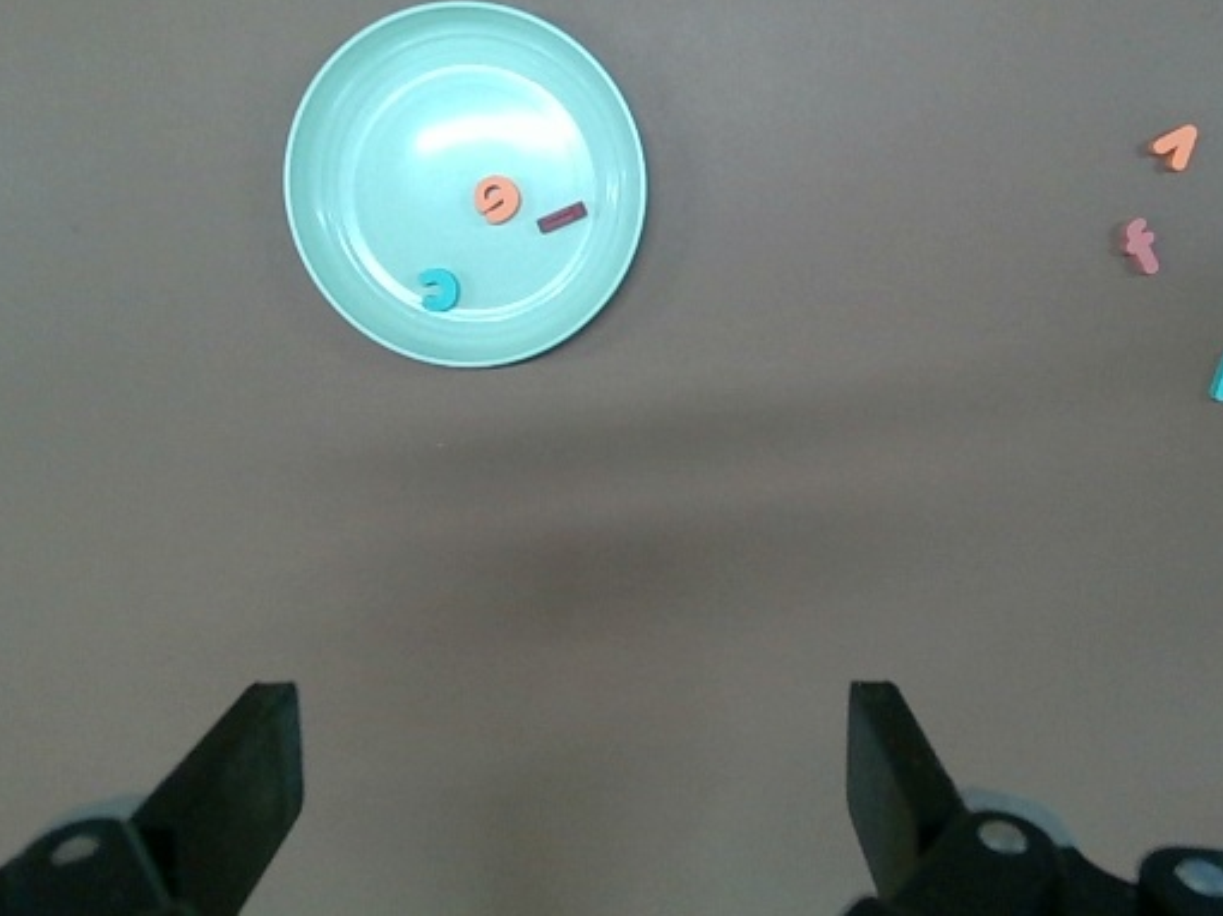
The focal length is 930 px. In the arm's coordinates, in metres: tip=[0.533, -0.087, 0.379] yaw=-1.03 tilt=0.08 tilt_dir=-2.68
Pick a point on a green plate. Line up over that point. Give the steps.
Green plate: pixel (387, 125)
Going straight down, the gripper lands at: (622, 344)
Error right in the picture ≈ -0.128 m
Error up in the picture ≈ 0.128 m
Picture right, in the arm's axes = (cos(yaw), sin(yaw)) = (cos(-1.03), sin(-1.03)) = (0.515, -0.857)
Picture up, in the arm's axes = (-sin(yaw), cos(yaw)) = (0.857, 0.515)
Move = error right × picture right + error up × picture up = -0.128 × (0.515, -0.857) + 0.128 × (0.857, 0.515) = (0.044, 0.176) m
Target = tip + move = (0.533, -0.087) + (0.044, 0.176) = (0.577, 0.089) m
Distance to move = √(0.044² + 0.176²) = 0.181 m
Lined up before the move (within 0.02 m)? 0.181 ≥ 0.02, so no
